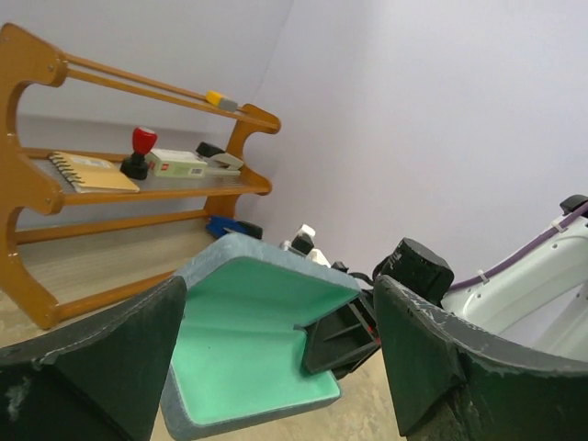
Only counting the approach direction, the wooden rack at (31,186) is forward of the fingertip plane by 22.2 cm.
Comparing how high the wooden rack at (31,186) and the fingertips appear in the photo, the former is higher.
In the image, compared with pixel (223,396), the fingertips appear higher.
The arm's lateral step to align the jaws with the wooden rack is 29.3 cm to the left.
